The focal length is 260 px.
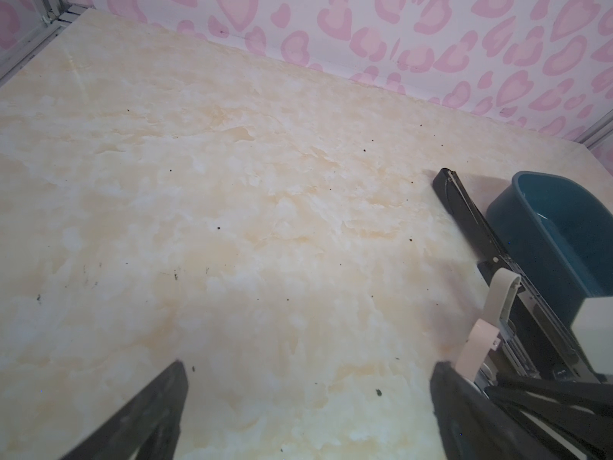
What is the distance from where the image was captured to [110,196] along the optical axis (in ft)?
0.840

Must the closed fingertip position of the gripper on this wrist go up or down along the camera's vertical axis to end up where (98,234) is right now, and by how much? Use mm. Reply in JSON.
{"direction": "up", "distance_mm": 47}

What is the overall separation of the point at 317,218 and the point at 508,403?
0.752ft

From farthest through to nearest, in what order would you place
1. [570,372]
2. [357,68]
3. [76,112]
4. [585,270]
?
[357,68] → [585,270] → [76,112] → [570,372]

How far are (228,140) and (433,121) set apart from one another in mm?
412

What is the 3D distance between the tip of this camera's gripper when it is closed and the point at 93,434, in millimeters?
60

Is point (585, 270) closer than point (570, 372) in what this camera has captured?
No

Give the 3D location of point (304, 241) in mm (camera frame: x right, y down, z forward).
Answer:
(-3, 12, 286)

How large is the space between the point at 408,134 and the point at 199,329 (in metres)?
0.439

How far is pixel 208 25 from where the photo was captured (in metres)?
0.470

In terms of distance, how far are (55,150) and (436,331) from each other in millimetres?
435

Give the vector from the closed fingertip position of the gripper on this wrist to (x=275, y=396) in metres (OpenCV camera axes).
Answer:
(-0.024, 0.072, 0.109)

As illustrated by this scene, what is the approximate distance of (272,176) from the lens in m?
0.324

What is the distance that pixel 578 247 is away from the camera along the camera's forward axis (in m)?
0.395

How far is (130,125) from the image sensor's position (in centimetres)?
30.9

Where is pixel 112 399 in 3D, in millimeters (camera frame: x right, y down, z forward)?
(-134, 110, 178)

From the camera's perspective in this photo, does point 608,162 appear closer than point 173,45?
No

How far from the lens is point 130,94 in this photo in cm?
33.8

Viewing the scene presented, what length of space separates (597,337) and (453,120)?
1.684ft

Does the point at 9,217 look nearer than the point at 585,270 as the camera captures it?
Yes

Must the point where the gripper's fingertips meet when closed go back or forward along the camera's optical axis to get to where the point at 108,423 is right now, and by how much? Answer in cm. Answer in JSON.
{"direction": "back", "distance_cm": 2.7}

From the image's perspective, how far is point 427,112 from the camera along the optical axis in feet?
1.735

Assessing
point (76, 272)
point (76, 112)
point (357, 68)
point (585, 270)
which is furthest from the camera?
point (357, 68)

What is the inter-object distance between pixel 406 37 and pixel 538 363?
1.746 feet

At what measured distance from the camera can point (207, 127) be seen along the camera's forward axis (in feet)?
1.120

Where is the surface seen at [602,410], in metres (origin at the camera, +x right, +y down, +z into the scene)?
(0.190, 0.108, 0.165)

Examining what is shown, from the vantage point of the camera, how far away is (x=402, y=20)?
473 mm
